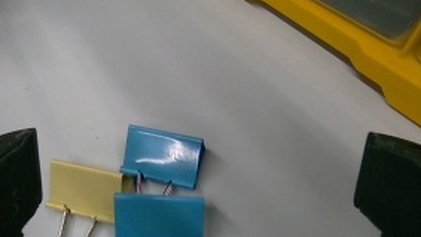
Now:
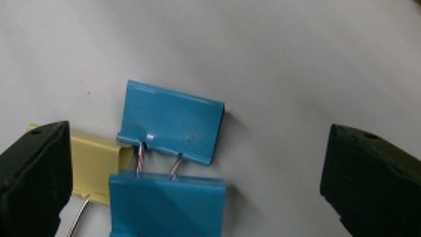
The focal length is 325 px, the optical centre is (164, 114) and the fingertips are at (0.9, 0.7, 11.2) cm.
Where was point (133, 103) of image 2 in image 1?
[132, 142]
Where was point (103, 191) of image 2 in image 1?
[109, 212]
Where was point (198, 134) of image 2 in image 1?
[183, 164]
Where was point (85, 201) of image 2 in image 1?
[93, 221]
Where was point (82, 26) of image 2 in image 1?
[93, 87]
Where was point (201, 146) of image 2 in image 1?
[186, 174]
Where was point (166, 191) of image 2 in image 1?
[159, 204]
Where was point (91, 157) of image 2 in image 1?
[98, 183]
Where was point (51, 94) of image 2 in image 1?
[66, 140]
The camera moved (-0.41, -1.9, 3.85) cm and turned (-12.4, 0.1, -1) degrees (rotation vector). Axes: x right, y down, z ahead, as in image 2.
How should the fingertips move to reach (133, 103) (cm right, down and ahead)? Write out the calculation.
Same point in image 1: (132, 142)
Lens distortion: small
Without the rotation = (132, 142) rotated by (12.4, -0.1, 1) degrees = (131, 71)
Disparity in y = 71 - 103 = -32 px
Pixels from centre = 71 - 114 = -43 px
Depth = (focal length × move down - pixels from centre × move ahead) / disparity = (325 × (-1.9) - (-43) × 3.85) / (-32) = (-617.5 - (-165.55)) / (-32) = -451.95 / (-32) = 14.1 cm
Right of the camera = (x - centre x) × depth / focal length = (133 - 164) × 14.1 / 325 = -1.3 cm
Down from the camera = (y - centre y) × depth / focal length = (103 - 114) × 14.1 / 325 = -0.5 cm
From the fingertips = (right, down, depth) - fingertips = (-1.3, -0.5, 14.1) - (0.9, 0.7, 11.2) = (-2.2, -1.2, 2.9) cm
Between the fingers? no
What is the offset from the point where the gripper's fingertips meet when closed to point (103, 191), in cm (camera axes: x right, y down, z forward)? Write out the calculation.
Same point in image 1: (109, 212)
Lens distortion: small
Without the rotation = (109, 212) rotated by (12.4, -0.1, 1) degrees = (110, 138)
Disparity in y = 138 - 191 = -53 px
Pixels from centre = 138 - 114 = 24 px
Depth = (focal length × move down - pixels from centre × move ahead) / disparity = (325 × (-1.9) - 24 × 3.85) / (-53) = (-617.5 - 92.4) / (-53) = -709.9 / (-53) = 13.4 cm
Right of the camera = (x - centre x) × depth / focal length = (103 - 164) × 13.4 / 325 = -2.5 cm
Down from the camera = (y - centre y) × depth / focal length = (191 - 114) × 13.4 / 325 = 3.2 cm
From the fingertips = (right, down, depth) - fingertips = (-2.5, 3.2, 13.4) - (0.9, 0.7, 11.2) = (-3.4, 2.5, 2.2) cm
Between the fingers? no
